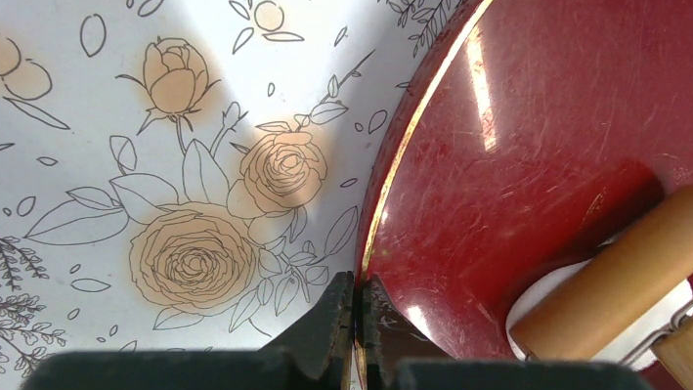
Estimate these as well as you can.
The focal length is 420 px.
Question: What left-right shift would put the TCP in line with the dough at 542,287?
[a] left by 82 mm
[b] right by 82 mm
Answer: b

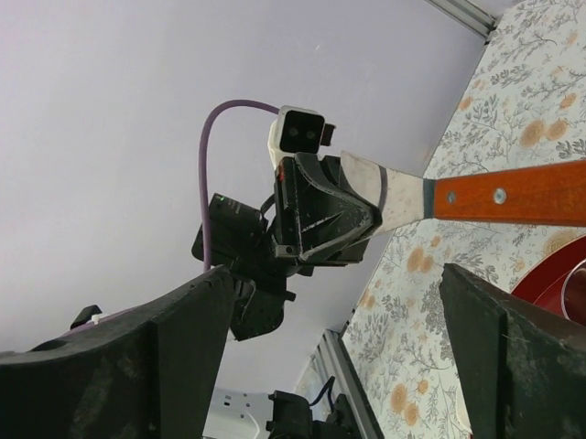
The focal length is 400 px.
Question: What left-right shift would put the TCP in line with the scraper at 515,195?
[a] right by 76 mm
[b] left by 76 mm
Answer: a

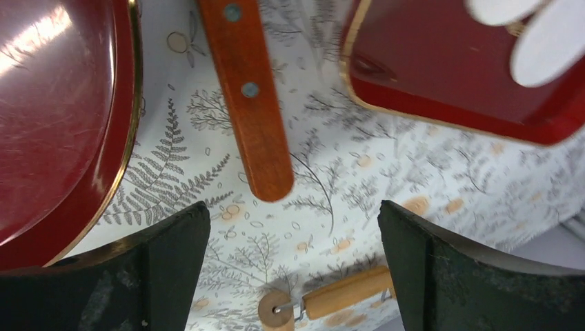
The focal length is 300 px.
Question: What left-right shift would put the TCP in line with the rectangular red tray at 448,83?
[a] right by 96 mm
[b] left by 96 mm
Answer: a

